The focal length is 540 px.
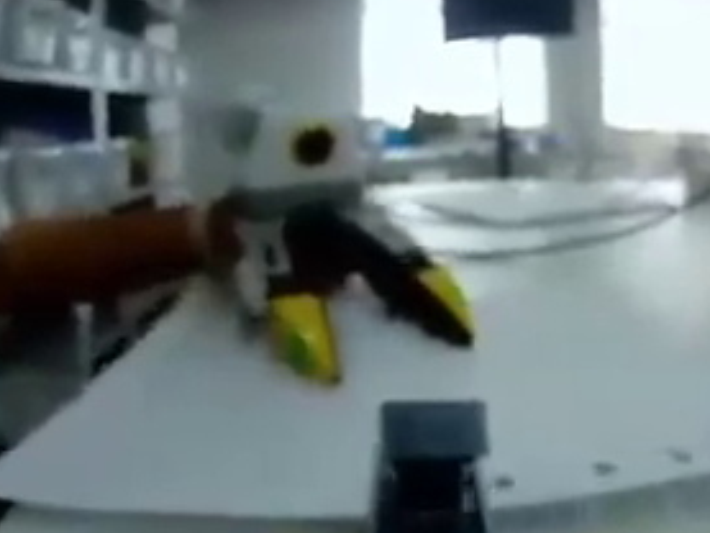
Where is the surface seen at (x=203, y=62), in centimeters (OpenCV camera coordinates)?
(-135.0, -178.3, 441.8)

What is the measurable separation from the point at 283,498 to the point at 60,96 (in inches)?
90.13

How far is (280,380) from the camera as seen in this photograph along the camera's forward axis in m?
0.25

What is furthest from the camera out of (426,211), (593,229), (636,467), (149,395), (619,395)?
(426,211)

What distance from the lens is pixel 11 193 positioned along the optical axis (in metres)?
1.56

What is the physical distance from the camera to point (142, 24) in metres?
3.07

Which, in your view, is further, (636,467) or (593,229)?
(593,229)

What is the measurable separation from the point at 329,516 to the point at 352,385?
8.9cm

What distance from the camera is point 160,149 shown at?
317.4 cm

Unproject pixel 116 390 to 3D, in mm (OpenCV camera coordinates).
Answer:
(-120, 59, 248)

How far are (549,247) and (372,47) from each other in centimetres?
428.3

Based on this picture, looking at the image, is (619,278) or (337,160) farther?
(619,278)

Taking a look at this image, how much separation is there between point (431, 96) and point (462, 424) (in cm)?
454.0

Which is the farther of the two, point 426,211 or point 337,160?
point 426,211

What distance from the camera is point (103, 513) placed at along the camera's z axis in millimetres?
155

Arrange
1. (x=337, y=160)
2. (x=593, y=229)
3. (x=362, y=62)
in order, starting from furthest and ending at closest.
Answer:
(x=362, y=62), (x=593, y=229), (x=337, y=160)

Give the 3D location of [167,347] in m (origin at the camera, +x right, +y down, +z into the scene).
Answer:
(-0.110, 0.045, 0.303)

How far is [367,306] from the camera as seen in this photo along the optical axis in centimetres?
34.1

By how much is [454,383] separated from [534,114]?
4.59 meters

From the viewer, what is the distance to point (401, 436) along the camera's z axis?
0.384 ft

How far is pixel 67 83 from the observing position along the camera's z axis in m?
1.88

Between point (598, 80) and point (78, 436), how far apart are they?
16.150 feet

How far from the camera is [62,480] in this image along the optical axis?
0.554 feet
